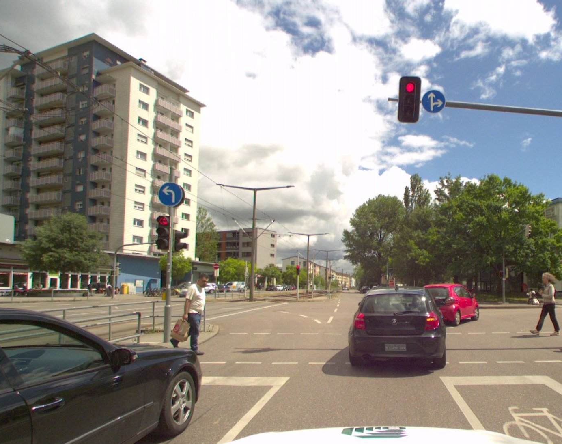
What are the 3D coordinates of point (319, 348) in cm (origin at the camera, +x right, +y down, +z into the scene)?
(89, 282, 865)

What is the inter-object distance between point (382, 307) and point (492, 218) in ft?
117

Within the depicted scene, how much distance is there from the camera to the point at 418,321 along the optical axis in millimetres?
5911

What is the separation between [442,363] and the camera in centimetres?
618

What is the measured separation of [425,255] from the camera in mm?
41452

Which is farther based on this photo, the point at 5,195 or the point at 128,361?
the point at 5,195

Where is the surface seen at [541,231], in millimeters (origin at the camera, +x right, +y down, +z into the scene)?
(23626, 609, 31976)

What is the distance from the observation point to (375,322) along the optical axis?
6128mm

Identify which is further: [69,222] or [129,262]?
[129,262]

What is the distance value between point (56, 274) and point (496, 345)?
59.5 meters

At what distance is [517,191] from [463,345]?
1355 inches

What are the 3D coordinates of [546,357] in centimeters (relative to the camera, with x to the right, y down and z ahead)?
(498, 249, 632)

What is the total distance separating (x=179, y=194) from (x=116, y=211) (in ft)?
209

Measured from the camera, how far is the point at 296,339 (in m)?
10.1

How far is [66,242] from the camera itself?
48593 mm

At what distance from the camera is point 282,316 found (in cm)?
1756

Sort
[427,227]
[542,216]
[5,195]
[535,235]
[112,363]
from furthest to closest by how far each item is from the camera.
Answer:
[5,195], [427,227], [542,216], [535,235], [112,363]

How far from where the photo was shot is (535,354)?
6.69 meters

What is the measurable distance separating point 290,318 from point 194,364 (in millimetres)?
12053

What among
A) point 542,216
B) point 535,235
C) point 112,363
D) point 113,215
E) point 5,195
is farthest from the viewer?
point 5,195

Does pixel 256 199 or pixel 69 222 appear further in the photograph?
pixel 69 222

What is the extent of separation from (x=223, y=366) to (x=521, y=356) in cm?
562

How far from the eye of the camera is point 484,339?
342 inches
